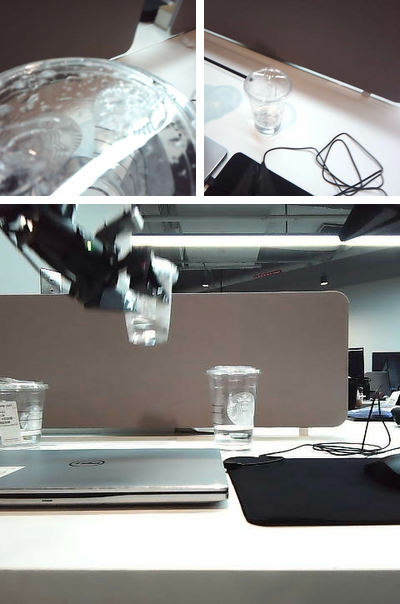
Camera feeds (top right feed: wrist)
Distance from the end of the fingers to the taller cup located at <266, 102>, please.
~24.5 cm
